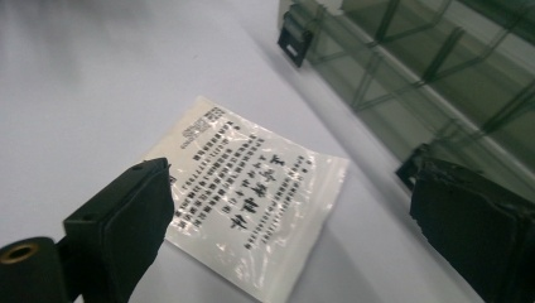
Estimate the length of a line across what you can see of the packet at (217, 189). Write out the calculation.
True size ≈ 9.7 cm
Opposite edges: (147, 155), (316, 236)
Size in the image = √((316 - 147)² + (236 - 155)²) = 187 px
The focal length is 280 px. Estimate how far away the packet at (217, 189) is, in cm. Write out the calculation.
Depth = focal length · true size / size in the image = 280 · 9.7 / 187 = 14.5 cm
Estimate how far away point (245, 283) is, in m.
0.114
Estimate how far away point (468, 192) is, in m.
0.069
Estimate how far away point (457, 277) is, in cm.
12.0
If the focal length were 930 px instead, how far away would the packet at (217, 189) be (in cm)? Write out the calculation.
Depth = focal length · true size / size in the image = 930 · 9.7 / 187 = 48.2 cm
